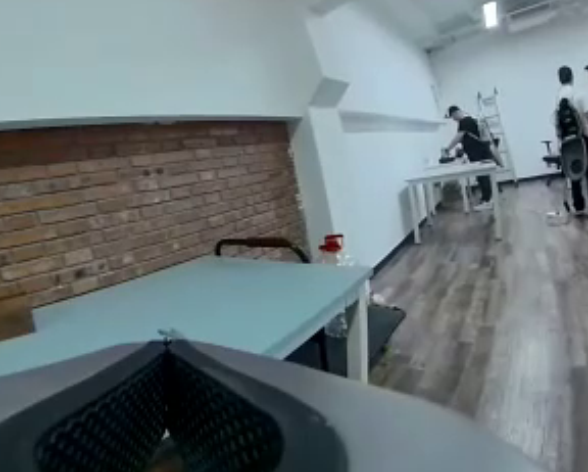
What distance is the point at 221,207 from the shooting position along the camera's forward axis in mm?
1543

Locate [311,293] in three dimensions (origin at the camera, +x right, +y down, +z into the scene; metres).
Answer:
(0.047, 0.148, 0.844)

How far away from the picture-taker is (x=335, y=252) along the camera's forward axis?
1.65 m

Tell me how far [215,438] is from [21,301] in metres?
0.86

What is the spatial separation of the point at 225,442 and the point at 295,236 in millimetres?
1973

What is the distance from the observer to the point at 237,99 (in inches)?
58.06

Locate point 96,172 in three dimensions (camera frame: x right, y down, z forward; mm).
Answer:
(-741, -238, 997)

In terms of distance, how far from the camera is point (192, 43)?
1243 mm

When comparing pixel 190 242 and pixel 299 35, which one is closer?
pixel 190 242

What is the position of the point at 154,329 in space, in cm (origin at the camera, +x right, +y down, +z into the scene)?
(-31.7, 23.6, 67.9)

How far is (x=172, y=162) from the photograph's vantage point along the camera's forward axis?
1.30 m

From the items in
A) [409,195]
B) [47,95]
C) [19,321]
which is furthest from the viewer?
[409,195]

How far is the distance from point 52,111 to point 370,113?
277.3 centimetres

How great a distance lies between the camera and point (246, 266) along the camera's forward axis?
1172 millimetres

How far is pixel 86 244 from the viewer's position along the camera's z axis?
0.97 metres

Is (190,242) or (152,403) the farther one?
(190,242)

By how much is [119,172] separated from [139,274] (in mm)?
439

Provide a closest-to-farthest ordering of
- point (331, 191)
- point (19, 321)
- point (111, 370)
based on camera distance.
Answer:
1. point (111, 370)
2. point (19, 321)
3. point (331, 191)

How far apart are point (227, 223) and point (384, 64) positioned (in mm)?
3171

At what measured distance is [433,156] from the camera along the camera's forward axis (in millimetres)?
5510

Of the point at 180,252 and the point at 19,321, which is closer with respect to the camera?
the point at 19,321

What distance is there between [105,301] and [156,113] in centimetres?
76.0

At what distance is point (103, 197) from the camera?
3.345 feet
